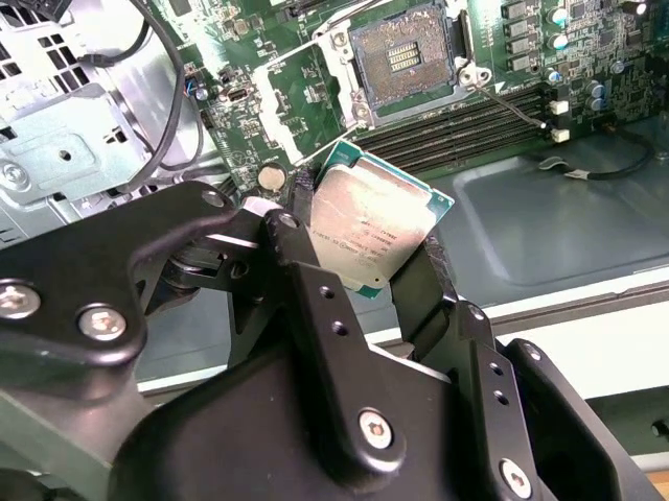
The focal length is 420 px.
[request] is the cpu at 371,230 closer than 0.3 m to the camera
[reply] yes
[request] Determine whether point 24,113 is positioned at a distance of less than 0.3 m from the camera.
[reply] yes
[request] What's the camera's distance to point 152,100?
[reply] roughly 0.295 m
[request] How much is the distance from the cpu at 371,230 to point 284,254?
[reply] roughly 0.051 m
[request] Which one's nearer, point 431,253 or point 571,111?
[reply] point 431,253
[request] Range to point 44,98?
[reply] roughly 0.238 m
